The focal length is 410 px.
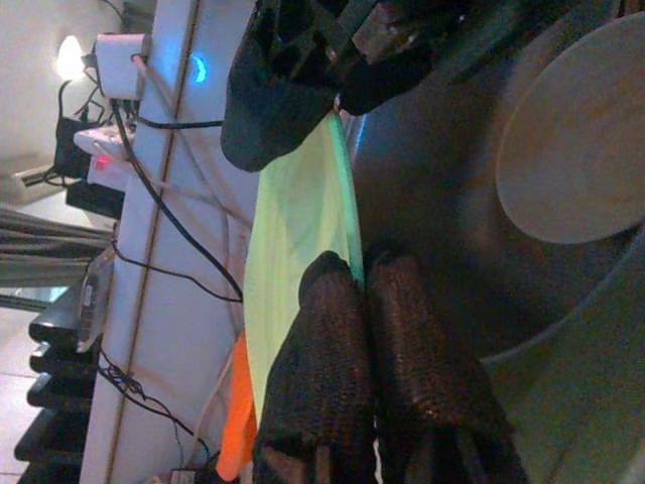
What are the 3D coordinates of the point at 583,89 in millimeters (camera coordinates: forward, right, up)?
(332, 214, 129)

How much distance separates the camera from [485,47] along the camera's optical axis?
71 millimetres

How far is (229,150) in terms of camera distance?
0.158 meters

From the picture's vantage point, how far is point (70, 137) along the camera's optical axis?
516mm

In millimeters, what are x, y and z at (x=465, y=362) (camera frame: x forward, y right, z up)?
(61, 21, -18)

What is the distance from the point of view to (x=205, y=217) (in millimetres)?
529

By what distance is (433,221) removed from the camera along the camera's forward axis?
0.454m

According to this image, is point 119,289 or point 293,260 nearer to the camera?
point 293,260

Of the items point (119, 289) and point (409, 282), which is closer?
point (409, 282)

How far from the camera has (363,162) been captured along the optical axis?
0.455m

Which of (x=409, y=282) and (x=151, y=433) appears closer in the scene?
(x=409, y=282)

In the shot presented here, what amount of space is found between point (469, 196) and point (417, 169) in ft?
0.215

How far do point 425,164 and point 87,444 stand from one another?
0.613 m

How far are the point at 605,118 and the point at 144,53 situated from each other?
0.452 metres

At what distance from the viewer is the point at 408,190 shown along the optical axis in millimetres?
461

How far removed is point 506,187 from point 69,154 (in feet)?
1.736

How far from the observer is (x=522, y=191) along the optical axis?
0.372 metres
